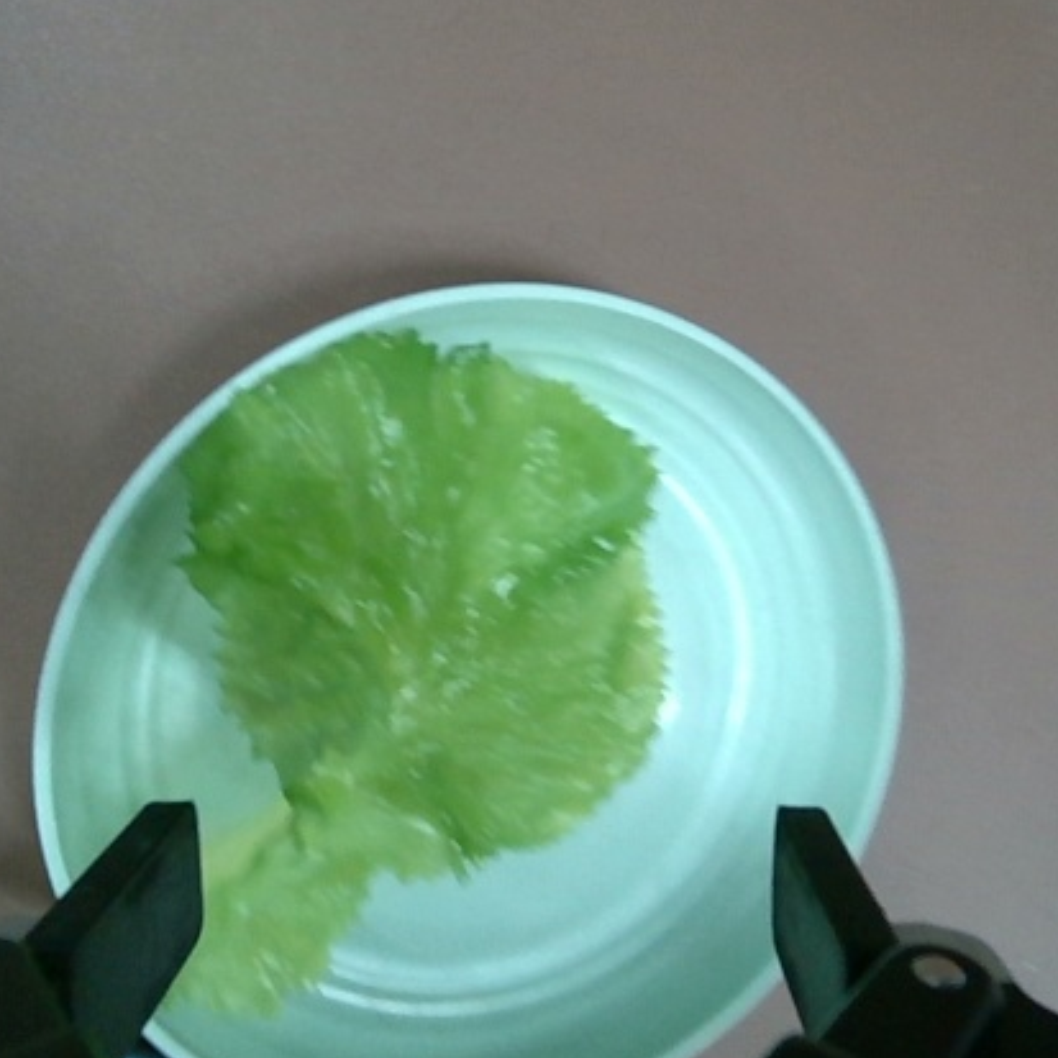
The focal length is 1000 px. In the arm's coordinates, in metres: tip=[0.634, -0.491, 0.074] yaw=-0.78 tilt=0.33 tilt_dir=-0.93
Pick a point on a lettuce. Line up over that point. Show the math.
Lettuce: pixel (418, 516)
Where the gripper would land: (415, 733)
Gap right in the image ≈ 0.004 m
Gap up in the image ≈ 0.049 m
Image right, in the arm's axes = (cos(yaw), sin(yaw)) = (cos(-0.78), sin(-0.78)) = (0.711, -0.703)
Image up, in the arm's axes = (-sin(yaw), cos(yaw)) = (0.703, 0.711)
Move = gap right × image right + gap up × image up = 0.004 × (0.711, -0.703) + 0.049 × (0.703, 0.711) = (0.037, 0.032) m
Goal = tip + move = (0.634, -0.491) + (0.037, 0.032) = (0.671, -0.459) m
Distance to move = √(0.037² + 0.032²) = 0.049 m
Lined up to begin with (within 0.02 m)? 0.049 ≥ 0.02, so no
